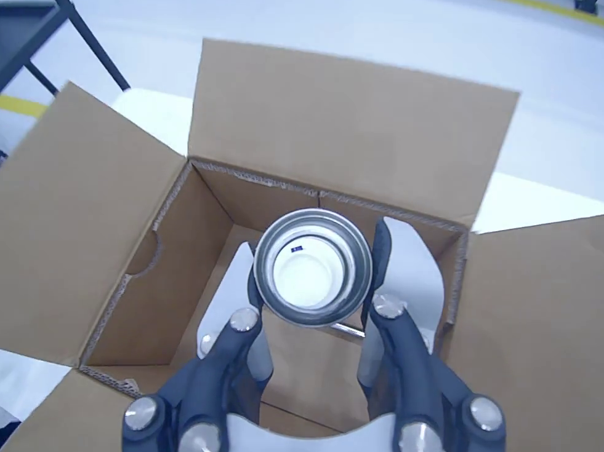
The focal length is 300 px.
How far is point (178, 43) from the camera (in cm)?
158.5
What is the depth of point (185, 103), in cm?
57.1
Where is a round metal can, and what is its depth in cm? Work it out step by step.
Location: (313, 262)
Edges: (253, 267), (371, 267)
Size in pixels = 371 − 253 = 118 px
Actual size ≈ 4.1 cm
Depth = focal length × actual size ÷ size in pixels = 300 × 4.1 ÷ 118 = 10.4 cm
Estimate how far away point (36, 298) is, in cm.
23.5
